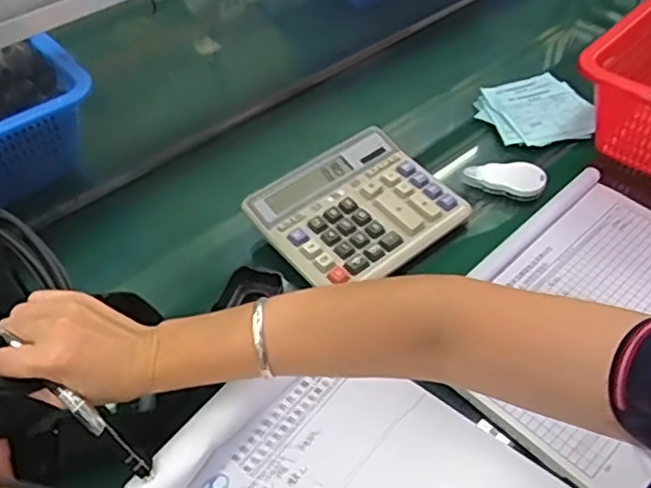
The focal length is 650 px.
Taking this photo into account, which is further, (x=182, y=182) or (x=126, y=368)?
(x=182, y=182)

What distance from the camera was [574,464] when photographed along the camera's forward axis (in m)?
0.48

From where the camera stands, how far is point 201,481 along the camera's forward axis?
490mm

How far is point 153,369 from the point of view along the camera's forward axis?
1.509ft

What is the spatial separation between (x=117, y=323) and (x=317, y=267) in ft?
0.66

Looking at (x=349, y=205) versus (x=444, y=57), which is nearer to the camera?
(x=349, y=205)

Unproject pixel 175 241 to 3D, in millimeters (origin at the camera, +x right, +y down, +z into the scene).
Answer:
(-232, -3, 1006)

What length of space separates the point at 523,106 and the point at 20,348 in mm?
634

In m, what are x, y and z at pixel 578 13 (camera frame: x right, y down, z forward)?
(0.652, -0.593, 1.670)

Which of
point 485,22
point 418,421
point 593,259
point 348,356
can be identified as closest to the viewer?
point 348,356

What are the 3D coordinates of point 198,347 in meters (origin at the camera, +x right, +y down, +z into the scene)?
(-0.089, 0.072, 0.456)

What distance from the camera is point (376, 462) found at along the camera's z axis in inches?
19.45

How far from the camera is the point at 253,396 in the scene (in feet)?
1.75

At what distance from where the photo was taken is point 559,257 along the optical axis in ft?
2.08

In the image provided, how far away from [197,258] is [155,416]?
51.7 centimetres

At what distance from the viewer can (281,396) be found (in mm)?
536

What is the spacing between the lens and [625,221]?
663 mm

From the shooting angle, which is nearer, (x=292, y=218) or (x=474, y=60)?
(x=292, y=218)

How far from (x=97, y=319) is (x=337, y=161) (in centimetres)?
32.2

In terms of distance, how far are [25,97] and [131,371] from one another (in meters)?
0.36

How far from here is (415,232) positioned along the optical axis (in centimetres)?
63.9

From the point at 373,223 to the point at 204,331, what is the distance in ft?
0.79

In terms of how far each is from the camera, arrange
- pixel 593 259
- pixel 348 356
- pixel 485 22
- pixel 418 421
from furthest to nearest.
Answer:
pixel 485 22 → pixel 593 259 → pixel 418 421 → pixel 348 356
